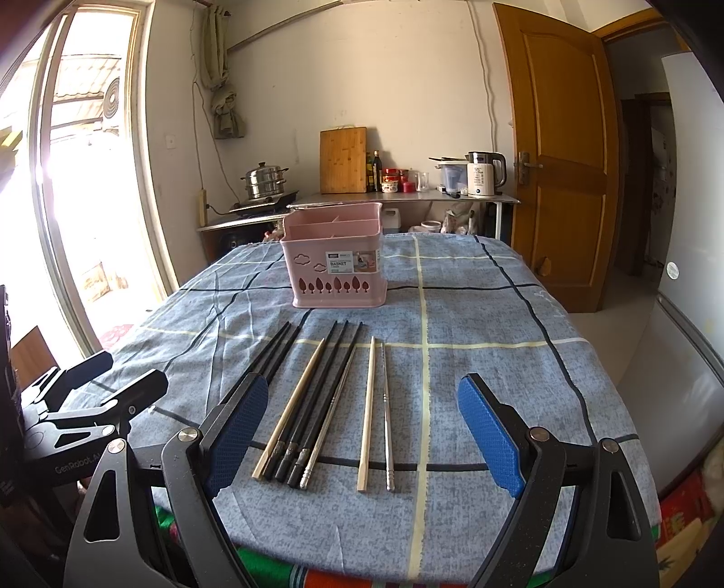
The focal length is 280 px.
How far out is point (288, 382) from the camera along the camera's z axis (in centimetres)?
28.8

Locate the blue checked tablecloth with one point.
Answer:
[475,317]

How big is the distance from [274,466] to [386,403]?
117 mm

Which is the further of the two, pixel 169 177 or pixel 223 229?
pixel 223 229

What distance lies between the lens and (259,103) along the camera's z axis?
1492 mm

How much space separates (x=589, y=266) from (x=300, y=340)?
1841mm

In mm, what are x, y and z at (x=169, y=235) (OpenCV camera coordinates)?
(-1091, -389, 1289)

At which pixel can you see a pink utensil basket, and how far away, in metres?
(335, 267), 0.399 metres

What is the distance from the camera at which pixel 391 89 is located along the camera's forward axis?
1367 millimetres

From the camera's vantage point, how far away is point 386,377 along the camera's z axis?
0.910ft

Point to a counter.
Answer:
[407, 199]

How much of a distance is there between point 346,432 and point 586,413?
9.21 inches

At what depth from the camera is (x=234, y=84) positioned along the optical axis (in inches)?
55.56

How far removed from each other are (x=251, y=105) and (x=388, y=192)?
47.44 inches

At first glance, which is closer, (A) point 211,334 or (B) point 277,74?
(A) point 211,334

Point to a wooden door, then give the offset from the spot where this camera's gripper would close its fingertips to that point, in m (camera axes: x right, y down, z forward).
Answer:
[561,158], offset (1.101, -0.829, 0.940)

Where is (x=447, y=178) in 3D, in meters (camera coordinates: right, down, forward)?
(0.491, -0.708, 1.408)

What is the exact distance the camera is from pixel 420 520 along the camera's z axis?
5.75 inches

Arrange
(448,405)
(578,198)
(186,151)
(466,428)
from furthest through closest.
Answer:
(186,151) > (578,198) > (448,405) > (466,428)

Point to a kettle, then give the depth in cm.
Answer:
[484, 177], 115.2 cm

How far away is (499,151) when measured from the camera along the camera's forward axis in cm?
142.9

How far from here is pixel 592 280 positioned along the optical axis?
53.34 inches
